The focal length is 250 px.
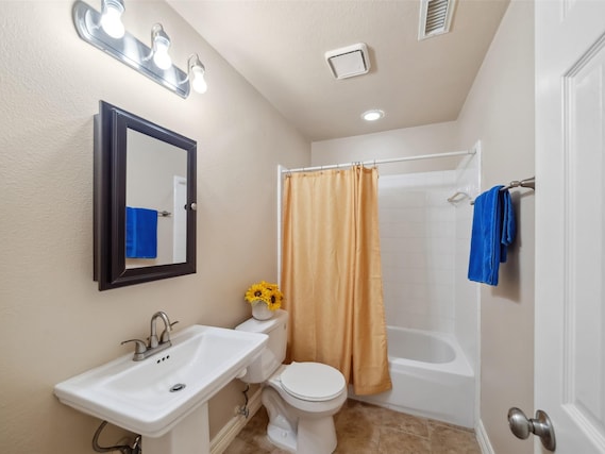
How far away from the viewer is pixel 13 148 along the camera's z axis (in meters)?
0.77

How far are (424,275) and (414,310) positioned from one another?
1.20ft

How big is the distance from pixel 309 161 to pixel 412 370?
7.29ft

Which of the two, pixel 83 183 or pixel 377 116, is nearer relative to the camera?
pixel 83 183

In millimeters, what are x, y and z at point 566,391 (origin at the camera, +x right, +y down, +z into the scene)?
(505, 314, 454)

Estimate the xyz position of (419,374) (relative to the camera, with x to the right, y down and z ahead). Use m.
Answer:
(0.84, 1.05, 1.74)

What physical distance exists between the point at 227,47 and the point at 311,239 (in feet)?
4.54

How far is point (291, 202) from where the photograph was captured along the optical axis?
2131 millimetres

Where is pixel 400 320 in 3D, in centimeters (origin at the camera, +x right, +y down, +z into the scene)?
(100, 95, 248)

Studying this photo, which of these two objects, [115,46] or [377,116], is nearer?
[115,46]

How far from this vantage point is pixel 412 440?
156 centimetres

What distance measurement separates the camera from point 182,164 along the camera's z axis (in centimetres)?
126

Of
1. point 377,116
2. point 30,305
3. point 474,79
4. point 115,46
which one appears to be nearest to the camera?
point 30,305

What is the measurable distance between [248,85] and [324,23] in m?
0.72

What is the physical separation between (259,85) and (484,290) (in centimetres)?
205

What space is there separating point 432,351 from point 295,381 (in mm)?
1480

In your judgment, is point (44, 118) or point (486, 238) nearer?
point (44, 118)

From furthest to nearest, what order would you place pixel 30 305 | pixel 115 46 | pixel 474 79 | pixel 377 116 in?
pixel 377 116 → pixel 474 79 → pixel 115 46 → pixel 30 305

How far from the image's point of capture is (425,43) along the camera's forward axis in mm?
1378

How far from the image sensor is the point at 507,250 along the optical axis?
1.14 metres

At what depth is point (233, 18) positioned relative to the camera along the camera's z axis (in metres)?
1.28

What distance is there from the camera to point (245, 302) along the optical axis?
174cm

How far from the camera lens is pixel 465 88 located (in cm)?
178
